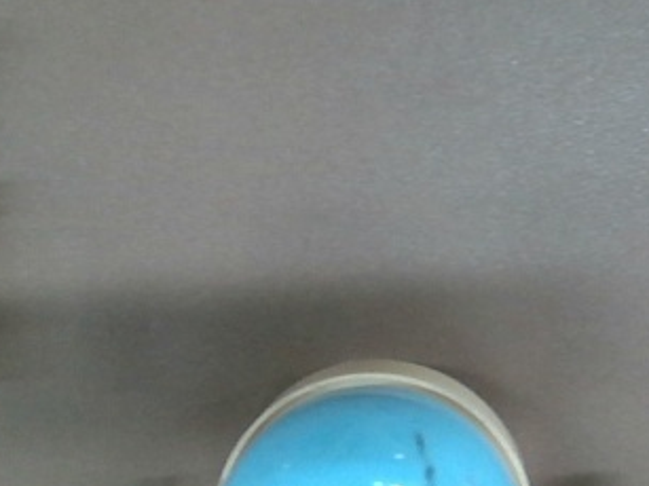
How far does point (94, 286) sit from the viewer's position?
18.1 cm

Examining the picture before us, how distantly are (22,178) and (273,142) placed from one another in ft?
0.176

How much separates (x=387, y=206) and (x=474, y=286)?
25mm

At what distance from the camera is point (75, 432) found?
0.182m

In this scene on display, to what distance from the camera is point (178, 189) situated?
0.177 meters

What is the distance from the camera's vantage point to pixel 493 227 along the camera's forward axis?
0.549 ft

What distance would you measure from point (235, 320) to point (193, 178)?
0.031 meters

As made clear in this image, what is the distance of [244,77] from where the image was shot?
17.5cm

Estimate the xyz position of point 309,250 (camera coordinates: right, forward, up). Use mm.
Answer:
(-3, 174, -1)

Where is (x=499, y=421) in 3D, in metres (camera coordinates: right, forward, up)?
(0.036, 0.166, -0.037)

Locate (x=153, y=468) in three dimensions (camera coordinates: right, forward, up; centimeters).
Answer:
(-3.5, 18.0, -4.7)

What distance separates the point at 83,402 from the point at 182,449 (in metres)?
0.023

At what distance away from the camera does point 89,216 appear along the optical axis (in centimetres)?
18.0

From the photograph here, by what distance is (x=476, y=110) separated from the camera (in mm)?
167

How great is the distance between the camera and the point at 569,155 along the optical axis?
164 mm

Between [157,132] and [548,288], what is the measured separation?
0.088 meters

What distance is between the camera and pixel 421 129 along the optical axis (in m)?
0.169

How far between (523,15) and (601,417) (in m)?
0.085
